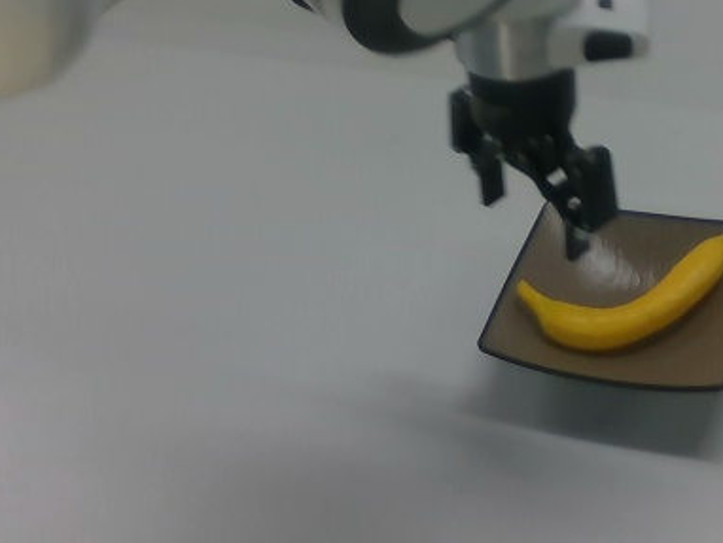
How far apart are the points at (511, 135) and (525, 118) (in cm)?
1.7
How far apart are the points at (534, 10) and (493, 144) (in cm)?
14.2
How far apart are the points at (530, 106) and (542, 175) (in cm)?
6.5
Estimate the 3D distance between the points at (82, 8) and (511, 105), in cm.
31.0
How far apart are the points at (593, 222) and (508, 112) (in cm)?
10.0
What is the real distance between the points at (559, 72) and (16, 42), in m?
0.36
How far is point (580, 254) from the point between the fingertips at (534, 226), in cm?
5.5
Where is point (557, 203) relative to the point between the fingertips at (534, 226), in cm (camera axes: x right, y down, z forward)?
1.1, -2.1, -6.5
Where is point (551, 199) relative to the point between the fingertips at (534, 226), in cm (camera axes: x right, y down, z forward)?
0.7, -2.4, -7.1
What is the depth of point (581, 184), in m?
0.78
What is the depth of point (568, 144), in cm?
79.2
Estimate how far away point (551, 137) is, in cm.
78.0
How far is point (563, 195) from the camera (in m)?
0.81
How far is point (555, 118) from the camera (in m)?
0.77
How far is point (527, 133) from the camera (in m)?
0.77
